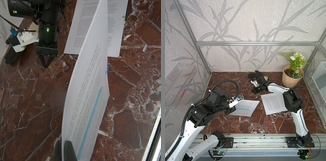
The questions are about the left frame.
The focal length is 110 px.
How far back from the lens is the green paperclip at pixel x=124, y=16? Roughly 45.1 cm from the viewpoint.
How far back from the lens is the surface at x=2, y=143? Roughly 42.5 cm from the viewpoint.
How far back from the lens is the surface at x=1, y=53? Roughly 57.4 cm from the viewpoint.
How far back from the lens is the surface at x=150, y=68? Roughly 38.0 cm from the viewpoint.
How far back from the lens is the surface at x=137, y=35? Roughly 41.9 cm from the viewpoint.
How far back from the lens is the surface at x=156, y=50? Roughly 39.1 cm from the viewpoint.
